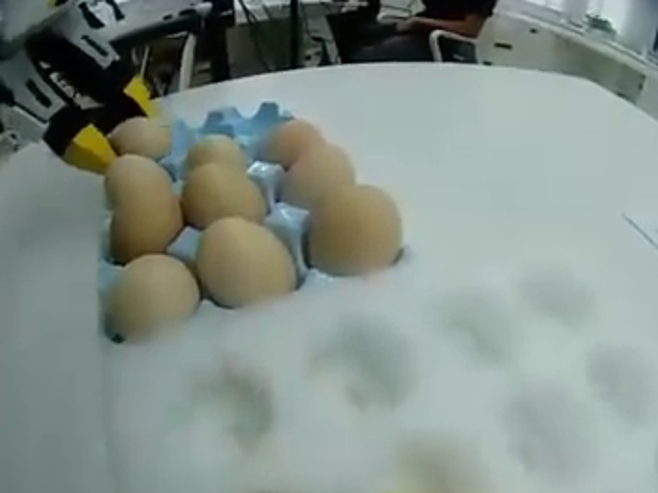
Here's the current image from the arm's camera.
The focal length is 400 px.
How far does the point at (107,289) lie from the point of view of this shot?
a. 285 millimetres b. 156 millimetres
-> b. 156 millimetres
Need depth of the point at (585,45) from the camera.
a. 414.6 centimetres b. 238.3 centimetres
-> b. 238.3 centimetres
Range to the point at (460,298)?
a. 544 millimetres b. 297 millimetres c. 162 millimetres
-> c. 162 millimetres
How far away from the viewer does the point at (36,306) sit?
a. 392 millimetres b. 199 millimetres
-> b. 199 millimetres
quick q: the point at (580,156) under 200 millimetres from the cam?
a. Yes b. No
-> b. No
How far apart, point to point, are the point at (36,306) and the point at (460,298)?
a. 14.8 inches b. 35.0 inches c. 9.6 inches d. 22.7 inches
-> c. 9.6 inches
